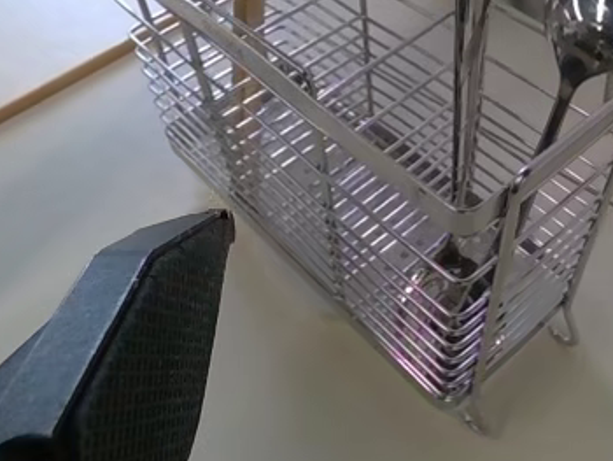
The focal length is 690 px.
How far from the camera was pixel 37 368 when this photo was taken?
6.4 cm

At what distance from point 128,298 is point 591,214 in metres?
0.20

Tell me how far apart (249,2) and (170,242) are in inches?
9.62

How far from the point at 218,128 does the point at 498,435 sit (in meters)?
0.18

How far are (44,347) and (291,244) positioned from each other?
256mm

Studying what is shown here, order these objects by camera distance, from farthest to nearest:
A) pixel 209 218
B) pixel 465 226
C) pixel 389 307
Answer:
pixel 389 307 > pixel 465 226 > pixel 209 218

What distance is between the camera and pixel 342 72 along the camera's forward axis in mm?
402

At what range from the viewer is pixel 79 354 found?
0.06m

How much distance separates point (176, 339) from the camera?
79 millimetres

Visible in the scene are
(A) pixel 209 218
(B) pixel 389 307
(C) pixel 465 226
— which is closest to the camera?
(A) pixel 209 218

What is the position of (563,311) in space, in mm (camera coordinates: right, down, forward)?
(108, 34, 286)

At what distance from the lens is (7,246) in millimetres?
361

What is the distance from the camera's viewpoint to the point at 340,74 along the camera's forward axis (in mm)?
400

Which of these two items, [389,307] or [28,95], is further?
[28,95]

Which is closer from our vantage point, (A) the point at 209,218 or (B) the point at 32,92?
(A) the point at 209,218

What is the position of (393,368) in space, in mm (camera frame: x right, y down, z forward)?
(37, 59, 298)

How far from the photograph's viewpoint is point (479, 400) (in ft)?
0.93

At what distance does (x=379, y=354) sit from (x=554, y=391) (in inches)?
2.93

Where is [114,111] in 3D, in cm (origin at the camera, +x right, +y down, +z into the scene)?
(-11.2, -7.0, 41.3)

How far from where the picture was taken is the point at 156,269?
0.08 meters

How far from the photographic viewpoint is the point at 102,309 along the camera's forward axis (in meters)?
0.07

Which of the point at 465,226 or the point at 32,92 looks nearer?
the point at 465,226

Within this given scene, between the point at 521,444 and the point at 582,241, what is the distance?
3.33 inches
